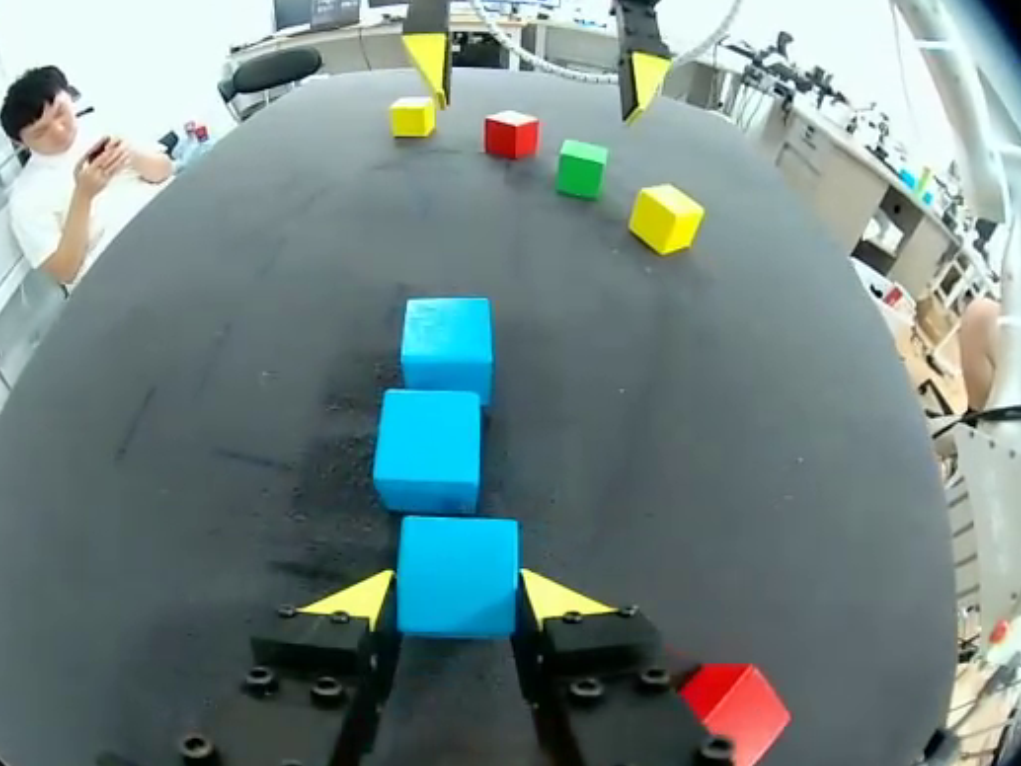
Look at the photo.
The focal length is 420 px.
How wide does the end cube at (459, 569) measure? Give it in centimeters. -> 3.2 centimeters
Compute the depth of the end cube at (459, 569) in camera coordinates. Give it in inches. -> 4.0 inches
